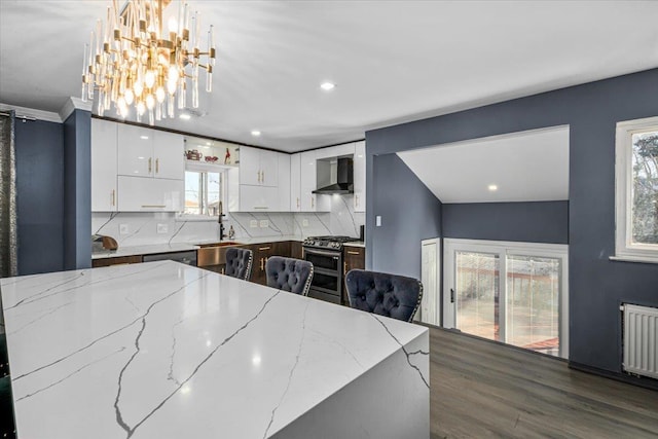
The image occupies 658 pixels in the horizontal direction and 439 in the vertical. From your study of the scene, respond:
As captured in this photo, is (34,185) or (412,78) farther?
(34,185)

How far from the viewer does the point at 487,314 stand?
16.5ft

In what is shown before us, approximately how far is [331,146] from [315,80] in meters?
2.37

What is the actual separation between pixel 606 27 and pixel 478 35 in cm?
70

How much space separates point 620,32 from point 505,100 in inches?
43.5

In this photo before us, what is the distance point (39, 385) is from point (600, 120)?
3.59 metres

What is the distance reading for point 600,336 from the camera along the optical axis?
2.61 metres

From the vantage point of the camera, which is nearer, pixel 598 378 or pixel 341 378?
pixel 341 378

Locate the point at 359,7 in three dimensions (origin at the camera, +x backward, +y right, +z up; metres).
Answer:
(-1.72, 0.16, 1.11)

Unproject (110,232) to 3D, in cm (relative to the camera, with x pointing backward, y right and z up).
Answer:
(-397, -264, -16)

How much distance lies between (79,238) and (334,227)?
3.37m

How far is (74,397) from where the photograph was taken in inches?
31.0

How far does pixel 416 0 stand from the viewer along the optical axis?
1659mm

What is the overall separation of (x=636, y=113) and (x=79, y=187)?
15.6ft

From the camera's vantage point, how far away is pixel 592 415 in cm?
208

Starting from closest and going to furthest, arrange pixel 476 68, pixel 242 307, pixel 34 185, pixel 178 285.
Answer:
pixel 242 307 → pixel 178 285 → pixel 476 68 → pixel 34 185

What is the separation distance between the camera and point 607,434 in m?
1.91

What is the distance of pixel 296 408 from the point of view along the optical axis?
742 millimetres

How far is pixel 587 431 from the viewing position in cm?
193

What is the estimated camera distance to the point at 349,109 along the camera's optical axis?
3355 millimetres

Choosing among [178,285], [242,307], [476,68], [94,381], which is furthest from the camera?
[476,68]

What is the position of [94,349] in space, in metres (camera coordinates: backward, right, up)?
(-1.06, -0.76, -0.42)

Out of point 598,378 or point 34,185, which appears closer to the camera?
point 598,378
